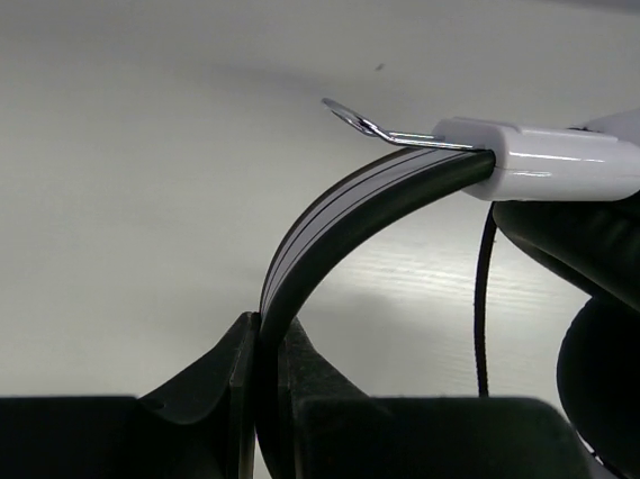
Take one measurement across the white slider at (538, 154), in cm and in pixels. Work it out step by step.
Real size ≈ 1.6 cm
Opposite edges: (533, 201), (541, 128)
Size in pixels = √((541 - 533)² + (201 - 128)²) = 73 px
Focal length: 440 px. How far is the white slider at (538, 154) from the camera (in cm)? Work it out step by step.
Depth = focal length × real size / size in pixels = 440 × 1.6 / 73 = 9.6 cm
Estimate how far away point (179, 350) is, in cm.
35.3
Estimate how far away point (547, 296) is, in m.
0.359
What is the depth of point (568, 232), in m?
0.117
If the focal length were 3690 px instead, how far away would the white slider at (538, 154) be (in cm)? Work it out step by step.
Depth = focal length × real size / size in pixels = 3690 × 1.6 / 73 = 80.9 cm
